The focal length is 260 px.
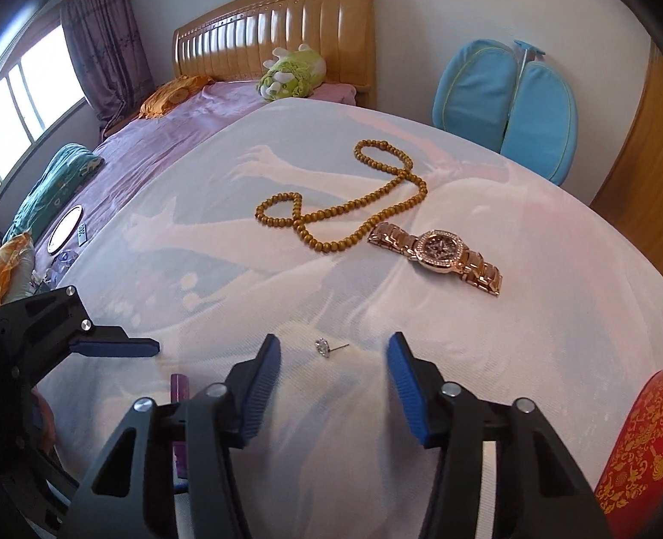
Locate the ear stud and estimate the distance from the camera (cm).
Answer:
[325,347], 12.8 cm

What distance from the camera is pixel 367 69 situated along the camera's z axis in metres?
0.85

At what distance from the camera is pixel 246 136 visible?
0.882ft

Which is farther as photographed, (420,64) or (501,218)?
(420,64)

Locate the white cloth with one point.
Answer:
(525, 352)

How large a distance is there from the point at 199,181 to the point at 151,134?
4.246 feet

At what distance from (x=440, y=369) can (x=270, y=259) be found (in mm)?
119

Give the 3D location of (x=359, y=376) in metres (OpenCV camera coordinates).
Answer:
(0.013, 0.052, 0.120)

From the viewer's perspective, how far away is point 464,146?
0.737 feet

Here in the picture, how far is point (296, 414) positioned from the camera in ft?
0.37

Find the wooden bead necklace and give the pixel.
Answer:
(346, 206)

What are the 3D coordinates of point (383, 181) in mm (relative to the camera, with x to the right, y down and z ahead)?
(41, -70, 198)

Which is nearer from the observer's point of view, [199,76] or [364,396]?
[364,396]

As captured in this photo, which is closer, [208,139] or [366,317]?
[366,317]

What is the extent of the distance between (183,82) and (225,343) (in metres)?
2.07

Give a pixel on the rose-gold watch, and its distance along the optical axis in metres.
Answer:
[442, 249], 0.144 metres

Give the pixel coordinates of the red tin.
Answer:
[637,450]

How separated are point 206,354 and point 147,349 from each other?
39 mm

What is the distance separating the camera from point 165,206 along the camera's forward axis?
0.701ft

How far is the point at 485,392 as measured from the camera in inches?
4.20

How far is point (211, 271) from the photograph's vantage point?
0.16 meters

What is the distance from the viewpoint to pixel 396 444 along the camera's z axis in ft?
0.33
